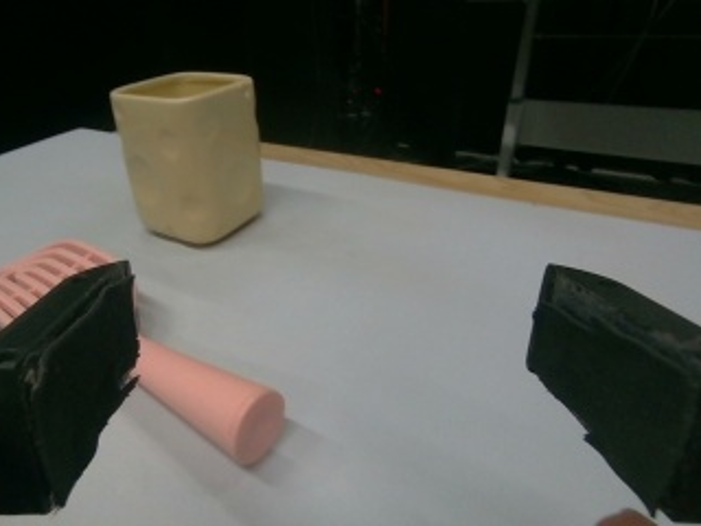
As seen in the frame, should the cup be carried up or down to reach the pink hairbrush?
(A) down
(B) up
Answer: (A) down
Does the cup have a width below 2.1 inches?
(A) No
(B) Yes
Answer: (A) No
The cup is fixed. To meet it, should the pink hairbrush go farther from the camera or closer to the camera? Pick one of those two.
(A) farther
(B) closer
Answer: (A) farther
